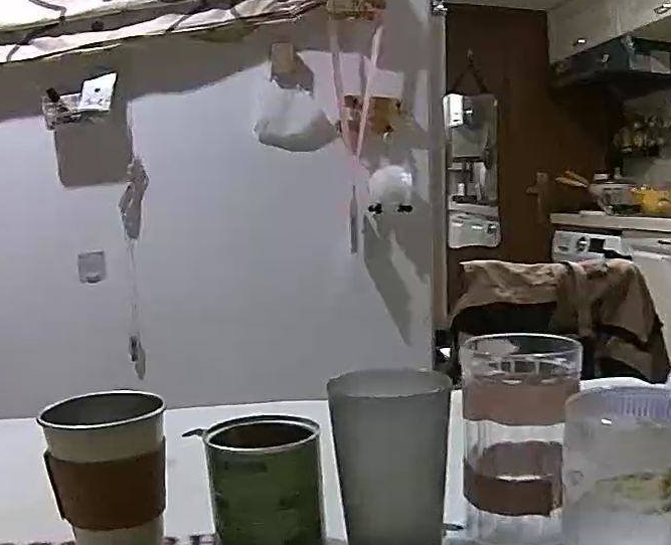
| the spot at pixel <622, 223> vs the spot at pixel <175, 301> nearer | The spot at pixel <175, 301> |
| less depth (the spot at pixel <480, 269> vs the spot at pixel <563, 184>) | The spot at pixel <480, 269> |
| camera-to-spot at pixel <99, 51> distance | 1.33m |
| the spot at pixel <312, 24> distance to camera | 1.37m |
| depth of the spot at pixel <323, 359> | 1.43m |
